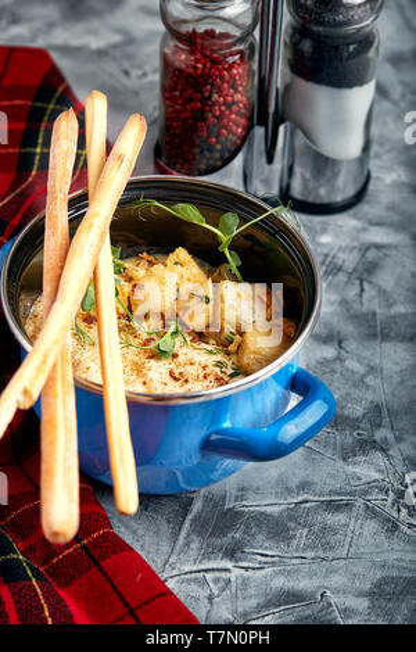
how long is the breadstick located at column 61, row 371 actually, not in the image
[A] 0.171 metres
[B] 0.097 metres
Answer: A
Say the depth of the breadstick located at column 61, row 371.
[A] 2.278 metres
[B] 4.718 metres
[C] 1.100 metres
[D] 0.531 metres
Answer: D
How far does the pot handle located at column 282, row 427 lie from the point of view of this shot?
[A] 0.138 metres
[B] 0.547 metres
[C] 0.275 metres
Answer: B
